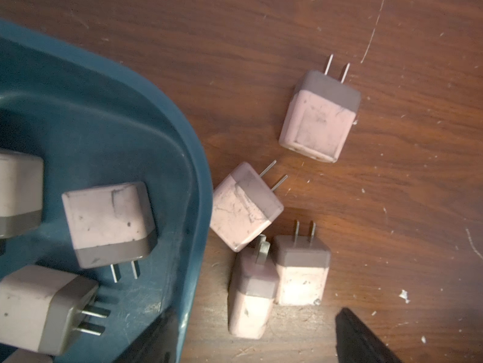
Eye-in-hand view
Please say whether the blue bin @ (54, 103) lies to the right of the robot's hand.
Nope
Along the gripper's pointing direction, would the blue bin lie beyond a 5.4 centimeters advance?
Yep
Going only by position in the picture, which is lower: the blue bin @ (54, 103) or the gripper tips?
The gripper tips
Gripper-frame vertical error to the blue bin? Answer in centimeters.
Up 7.4 centimeters
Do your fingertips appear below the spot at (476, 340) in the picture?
Nope
